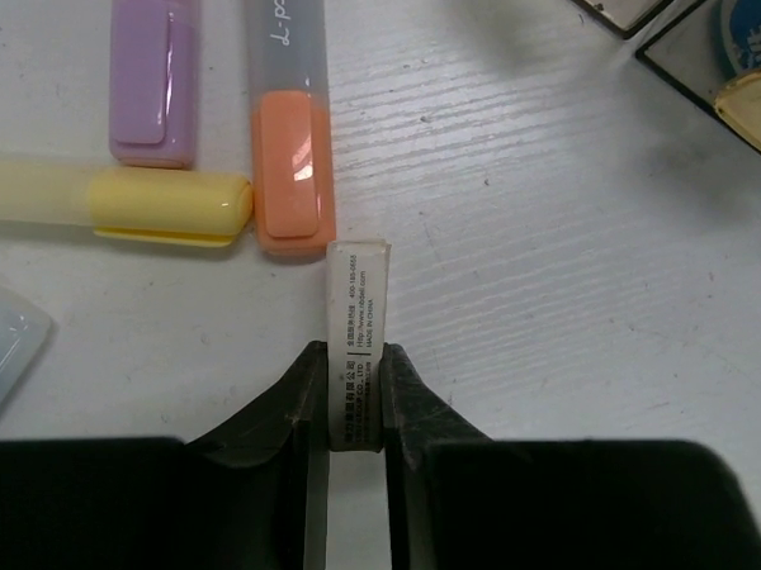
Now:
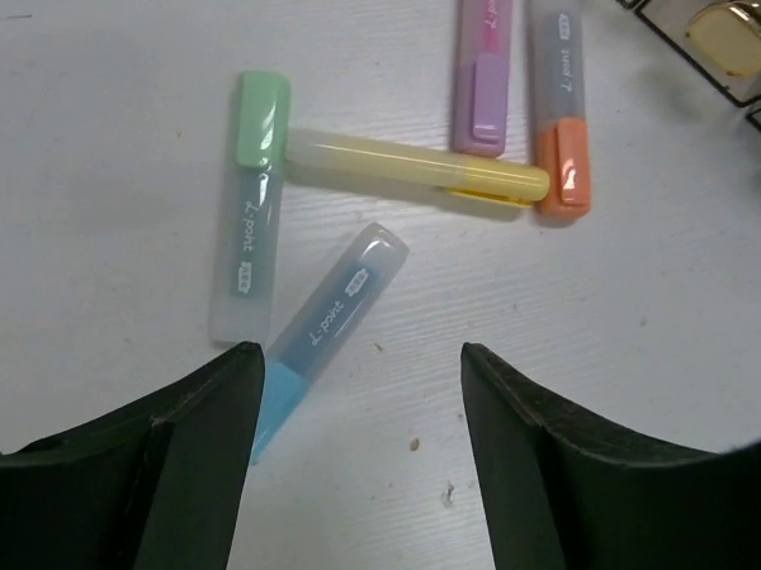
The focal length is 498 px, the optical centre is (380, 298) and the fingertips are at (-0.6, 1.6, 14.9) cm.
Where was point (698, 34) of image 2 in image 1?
out of view
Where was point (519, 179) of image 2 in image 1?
[179, 201]
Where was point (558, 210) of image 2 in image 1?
[273, 247]
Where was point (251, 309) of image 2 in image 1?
out of view
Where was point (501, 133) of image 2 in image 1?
[171, 129]
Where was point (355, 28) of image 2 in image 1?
out of view
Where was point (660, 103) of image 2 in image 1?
[480, 45]
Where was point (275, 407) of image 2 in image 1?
out of view
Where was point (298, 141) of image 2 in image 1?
out of view
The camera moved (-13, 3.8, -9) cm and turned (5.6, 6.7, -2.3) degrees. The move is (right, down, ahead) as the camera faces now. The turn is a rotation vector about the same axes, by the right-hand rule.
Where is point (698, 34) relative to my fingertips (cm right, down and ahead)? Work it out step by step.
Same point in image 1: out of view, so can't triangulate
Depth by eye ~ 23.4 cm
Right of the camera ~ 15.2 cm
Down from the camera ~ -12.6 cm
Offset = (right, down, depth) - fingertips = (15.2, -12.6, 23.4) - (-0.6, 1.6, 14.9) = (15.8, -14.2, 8.5) cm
Would closing now pinch that exact spot? no
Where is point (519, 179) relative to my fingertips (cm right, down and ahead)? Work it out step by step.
Same point in image 1: (179, 201)
Lens distortion: small
Corrected for the turn = (179, 201) rotated by (-5.6, -6.7, 2.3) degrees = (115, 237)
Disparity in x = 115 - 519 = -404 px
Pixels from centre = 115 - 380 = -265 px
Depth = (focal length * move right - pixels from centre * move ahead) / disparity = (498 * (-13) - (-265) * (-9)) / (-404) = (-6474 - 2385) / (-404) = -8859 / (-404) = 21.9 cm
Right of the camera = (x - centre x) * depth / focal length = (519 - 380) * 21.9 / 498 = 6.1 cm
Down from the camera = (y - centre y) * depth / focal length = (179 - 298) * 21.9 / 498 = -5.2 cm
Offset = (right, down, depth) - fingertips = (6.1, -5.2, 21.9) - (-0.6, 1.6, 14.9) = (6.7, -6.8, 7.0) cm
Would closing now pinch that exact spot? no
